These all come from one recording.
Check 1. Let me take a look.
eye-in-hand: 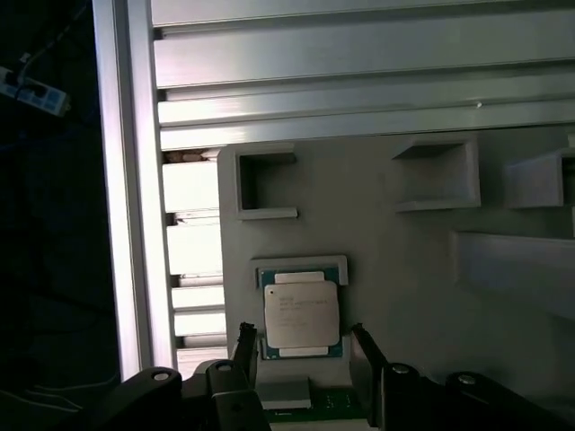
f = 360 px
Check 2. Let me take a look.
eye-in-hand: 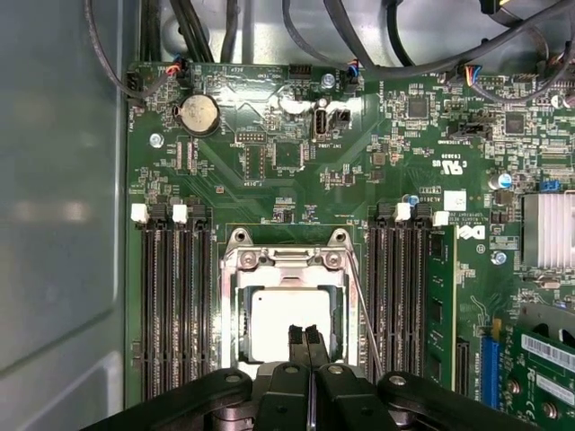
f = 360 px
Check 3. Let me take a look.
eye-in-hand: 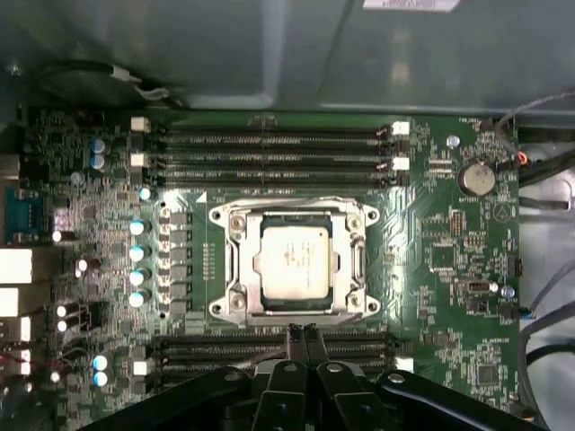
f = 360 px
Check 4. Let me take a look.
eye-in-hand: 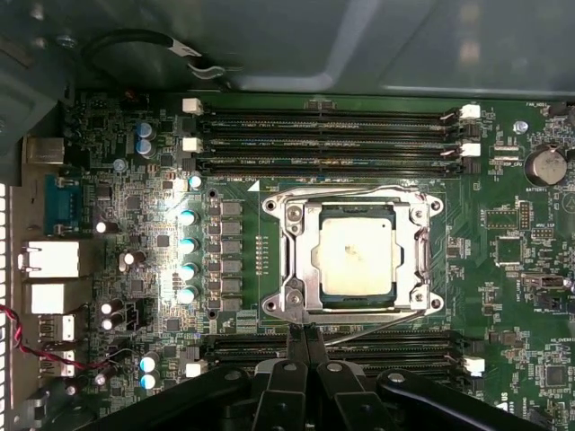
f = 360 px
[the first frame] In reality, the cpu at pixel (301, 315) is 4.3 centimetres wide.
